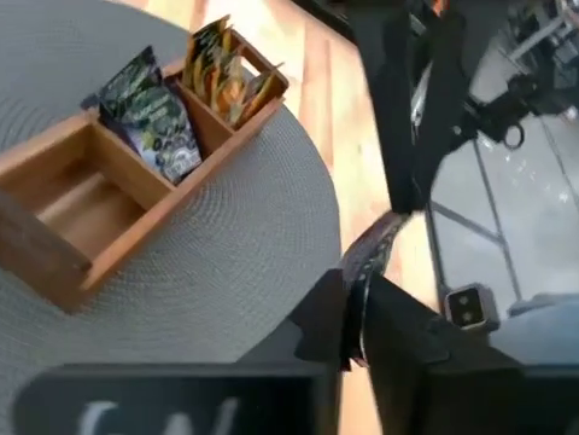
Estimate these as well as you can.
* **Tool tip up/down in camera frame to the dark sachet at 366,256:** up
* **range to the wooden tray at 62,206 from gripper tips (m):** 0.221
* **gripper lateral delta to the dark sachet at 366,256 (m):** right: 0.003
